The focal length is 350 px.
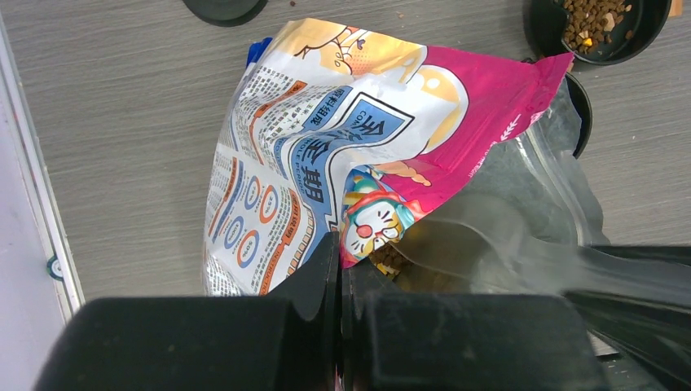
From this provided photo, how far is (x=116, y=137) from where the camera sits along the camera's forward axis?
426 millimetres

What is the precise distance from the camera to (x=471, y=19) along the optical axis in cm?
41.4

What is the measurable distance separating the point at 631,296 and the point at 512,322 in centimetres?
15.5

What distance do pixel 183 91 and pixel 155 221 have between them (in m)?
0.166

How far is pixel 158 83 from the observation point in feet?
1.370

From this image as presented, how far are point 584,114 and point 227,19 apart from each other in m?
0.414

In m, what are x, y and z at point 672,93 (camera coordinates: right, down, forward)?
(0.404, -0.127, 0.430)

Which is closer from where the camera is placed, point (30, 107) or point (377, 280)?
point (377, 280)

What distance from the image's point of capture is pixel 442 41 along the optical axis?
0.417 meters

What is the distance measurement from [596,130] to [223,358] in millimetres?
527

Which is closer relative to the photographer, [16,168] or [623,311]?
[623,311]

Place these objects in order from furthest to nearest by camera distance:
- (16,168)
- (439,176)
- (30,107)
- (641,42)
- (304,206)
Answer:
(16,168) > (30,107) > (641,42) > (304,206) > (439,176)

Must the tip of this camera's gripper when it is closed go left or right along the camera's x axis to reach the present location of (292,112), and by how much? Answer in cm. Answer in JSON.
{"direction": "left", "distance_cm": 2.4}

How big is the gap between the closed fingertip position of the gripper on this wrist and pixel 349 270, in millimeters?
48

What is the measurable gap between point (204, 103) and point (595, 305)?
1.375ft

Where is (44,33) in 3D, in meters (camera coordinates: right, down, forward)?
(-0.352, -0.190, 0.408)

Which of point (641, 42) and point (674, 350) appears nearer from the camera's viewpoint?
point (674, 350)

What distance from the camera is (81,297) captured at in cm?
45.8

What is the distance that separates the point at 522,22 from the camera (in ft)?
1.362

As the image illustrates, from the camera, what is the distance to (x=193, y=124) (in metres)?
0.425

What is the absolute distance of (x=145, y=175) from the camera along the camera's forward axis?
0.433 meters

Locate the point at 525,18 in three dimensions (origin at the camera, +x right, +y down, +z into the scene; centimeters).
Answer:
(21.4, -21.2, 41.5)

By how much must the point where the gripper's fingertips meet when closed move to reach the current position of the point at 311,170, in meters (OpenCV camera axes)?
(-0.011, -0.029, 0.002)

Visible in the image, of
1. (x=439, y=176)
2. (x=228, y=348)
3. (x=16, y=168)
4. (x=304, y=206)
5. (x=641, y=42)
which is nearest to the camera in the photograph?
(x=228, y=348)

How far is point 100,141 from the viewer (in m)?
0.426

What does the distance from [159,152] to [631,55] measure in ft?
1.796

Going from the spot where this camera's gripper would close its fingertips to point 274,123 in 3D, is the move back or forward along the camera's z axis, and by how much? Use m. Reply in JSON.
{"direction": "forward", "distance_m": 0.039}
